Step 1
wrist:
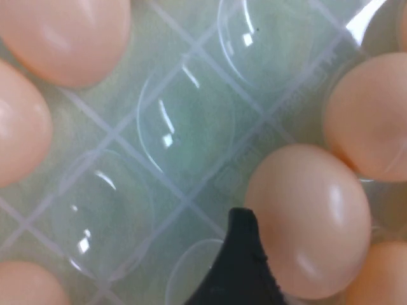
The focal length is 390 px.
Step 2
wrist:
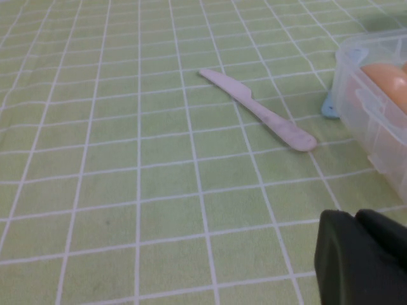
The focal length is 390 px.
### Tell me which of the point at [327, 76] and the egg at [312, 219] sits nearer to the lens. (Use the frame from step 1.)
the egg at [312, 219]

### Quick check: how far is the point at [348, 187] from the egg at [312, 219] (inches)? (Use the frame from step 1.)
0.7 inches

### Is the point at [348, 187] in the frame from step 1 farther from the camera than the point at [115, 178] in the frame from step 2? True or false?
false

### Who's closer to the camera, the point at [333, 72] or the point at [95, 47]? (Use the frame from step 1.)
the point at [95, 47]

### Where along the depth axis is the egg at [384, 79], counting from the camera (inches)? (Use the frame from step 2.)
12.5 inches

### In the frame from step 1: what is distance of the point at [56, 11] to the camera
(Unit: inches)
4.6 inches

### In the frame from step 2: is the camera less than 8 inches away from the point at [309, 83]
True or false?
false

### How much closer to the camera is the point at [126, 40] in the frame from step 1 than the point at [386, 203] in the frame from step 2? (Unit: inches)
5.5 inches

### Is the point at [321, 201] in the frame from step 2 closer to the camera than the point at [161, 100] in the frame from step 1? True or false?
false

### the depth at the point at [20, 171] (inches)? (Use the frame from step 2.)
13.0 inches

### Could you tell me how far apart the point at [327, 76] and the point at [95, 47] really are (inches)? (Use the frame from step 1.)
3.6 inches

